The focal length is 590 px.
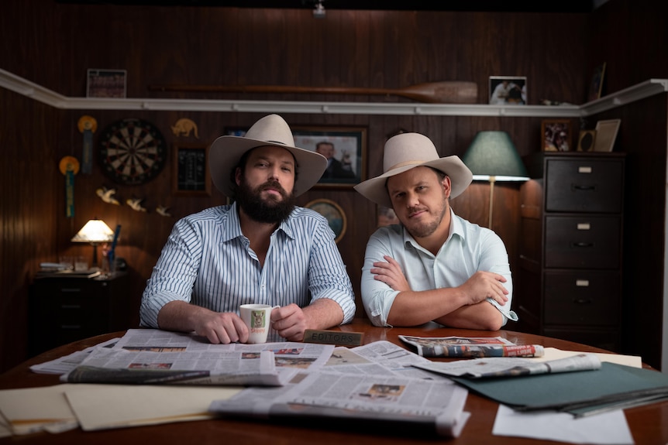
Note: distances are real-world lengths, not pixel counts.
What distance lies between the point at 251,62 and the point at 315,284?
3.12 meters

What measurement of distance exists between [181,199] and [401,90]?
2.02m

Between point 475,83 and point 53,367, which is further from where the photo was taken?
point 475,83

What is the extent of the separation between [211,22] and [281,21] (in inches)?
22.8

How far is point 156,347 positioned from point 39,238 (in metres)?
3.55

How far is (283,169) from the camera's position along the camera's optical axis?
2.36 metres

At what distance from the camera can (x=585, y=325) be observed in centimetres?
401

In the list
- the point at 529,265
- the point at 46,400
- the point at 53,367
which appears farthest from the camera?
the point at 529,265

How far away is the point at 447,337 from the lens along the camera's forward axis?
5.80ft

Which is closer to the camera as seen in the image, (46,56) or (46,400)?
(46,400)

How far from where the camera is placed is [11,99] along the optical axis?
3.99 m

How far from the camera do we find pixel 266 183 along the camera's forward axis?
228 centimetres

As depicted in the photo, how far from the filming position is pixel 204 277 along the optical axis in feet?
7.19

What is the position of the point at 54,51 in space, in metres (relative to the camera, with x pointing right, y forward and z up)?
(-2.23, 4.69, 1.36)

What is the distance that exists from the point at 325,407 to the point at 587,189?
3499 millimetres

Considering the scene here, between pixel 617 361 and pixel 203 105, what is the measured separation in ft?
13.1

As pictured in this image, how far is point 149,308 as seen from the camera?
6.05 ft

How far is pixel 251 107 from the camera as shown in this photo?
15.7ft

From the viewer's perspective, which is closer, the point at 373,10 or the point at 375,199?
the point at 375,199

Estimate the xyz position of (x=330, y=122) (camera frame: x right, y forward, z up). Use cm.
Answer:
(-3, 485, 82)

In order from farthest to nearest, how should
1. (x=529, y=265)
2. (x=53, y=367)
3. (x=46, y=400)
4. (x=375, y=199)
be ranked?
(x=529, y=265), (x=375, y=199), (x=53, y=367), (x=46, y=400)

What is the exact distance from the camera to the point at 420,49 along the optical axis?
15.9 feet

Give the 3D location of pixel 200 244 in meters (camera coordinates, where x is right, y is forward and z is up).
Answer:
(-0.49, 2.17, -0.08)
